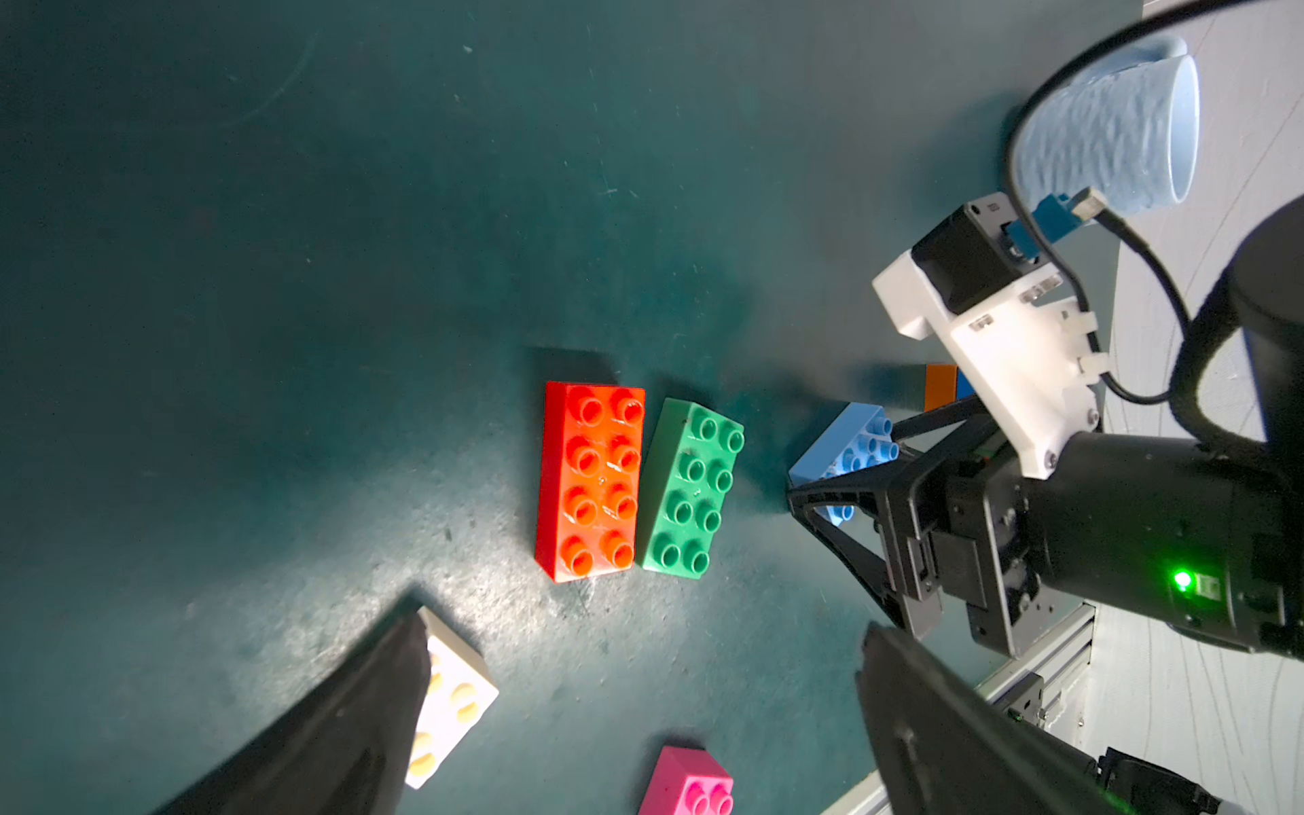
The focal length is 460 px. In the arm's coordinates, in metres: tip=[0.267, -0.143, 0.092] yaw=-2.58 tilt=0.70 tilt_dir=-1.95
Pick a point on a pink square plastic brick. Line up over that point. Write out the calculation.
Pink square plastic brick: at (690, 788)
Spot straight below the gripper: (517, 531)
Gap right in the picture ≈ 0.065 m
Gap up in the picture ≈ -0.113 m
Picture right, in the arm's axes = (cos(yaw), sin(yaw)) = (cos(-2.58), sin(-2.58)) = (-0.846, -0.533)
Picture up, in the arm's axes = (-sin(yaw), cos(yaw)) = (0.533, -0.846)
Move = gap right × picture right + gap up × picture up = 0.065 × (-0.846, -0.533) + (-0.113) × (0.533, -0.846) = (-0.115, 0.061) m
New position = tip + move = (0.267, -0.143) + (-0.115, 0.061) = (0.152, -0.082) m
Distance to move = √((-0.115)² + 0.061²) = 0.130 m
Lined up already (within 0.02 m)? 0.130 ≥ 0.02, so no
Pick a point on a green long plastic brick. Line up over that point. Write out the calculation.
Green long plastic brick: at (695, 448)
Spot straight below the gripper: (517, 531)
Gap right in the picture ≈ 0.065 m
Gap up in the picture ≈ 0.024 m
Picture right, in the arm's axes = (cos(yaw), sin(yaw)) = (cos(-2.58), sin(-2.58)) = (-0.846, -0.533)
Picture up, in the arm's axes = (-sin(yaw), cos(yaw)) = (0.533, -0.846)
Move = gap right × picture right + gap up × picture up = 0.065 × (-0.846, -0.533) + 0.024 × (0.533, -0.846) = (-0.042, -0.055) m
New position = tip + move = (0.267, -0.143) + (-0.042, -0.055) = (0.225, -0.198) m
Distance to move = √((-0.042)² + (-0.055)²) = 0.069 m
Lined up already (within 0.02 m)? 0.069 ≥ 0.02, so no
